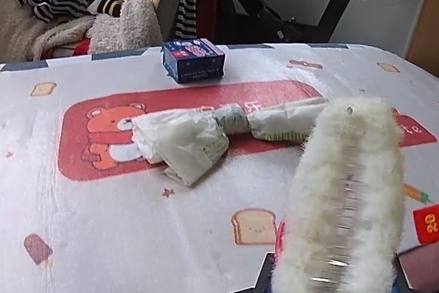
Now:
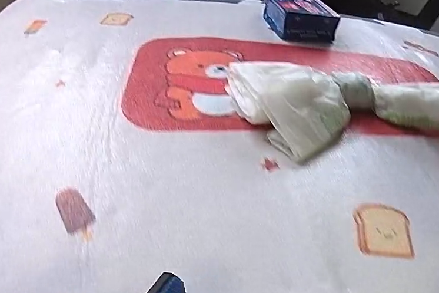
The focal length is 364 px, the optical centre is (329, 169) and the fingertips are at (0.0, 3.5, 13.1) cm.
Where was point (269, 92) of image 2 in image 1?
[159, 138]
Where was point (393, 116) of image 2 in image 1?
[266, 135]
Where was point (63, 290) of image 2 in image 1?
out of view
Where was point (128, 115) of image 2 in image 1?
[64, 172]
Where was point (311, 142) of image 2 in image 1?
[197, 170]
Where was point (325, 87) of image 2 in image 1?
[204, 124]
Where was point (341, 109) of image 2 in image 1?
[219, 139]
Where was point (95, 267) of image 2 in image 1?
[58, 284]
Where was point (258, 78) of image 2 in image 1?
[151, 129]
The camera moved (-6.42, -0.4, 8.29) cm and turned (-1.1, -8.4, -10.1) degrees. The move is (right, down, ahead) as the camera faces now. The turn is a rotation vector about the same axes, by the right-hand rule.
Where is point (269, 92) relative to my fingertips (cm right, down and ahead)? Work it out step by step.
In image 1: (159, 138)
Lens distortion: too large to triangulate
Depth by eye ≈ 26.4 cm
Right of the camera ≈ -4.5 cm
Down from the camera ≈ -5.7 cm
From the fingertips = (right, down, depth) − fingertips = (-4.5, -5.7, 26.4) − (0.0, 3.5, 13.1) = (-4.5, -9.2, 13.3) cm
If I closed now, would that point be between the fingertips? no
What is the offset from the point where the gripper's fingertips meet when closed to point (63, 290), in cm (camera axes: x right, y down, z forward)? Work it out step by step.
In image 1: out of view, so can't triangulate
Depth by eye ≈ 14.4 cm
Right of the camera ≈ -13.9 cm
Down from the camera ≈ 6.4 cm
From the fingertips = (right, down, depth) − fingertips = (-13.9, 6.4, 14.4) − (0.0, 3.5, 13.1) = (-13.9, 2.9, 1.3) cm
If I closed now, would that point be between the fingertips? no
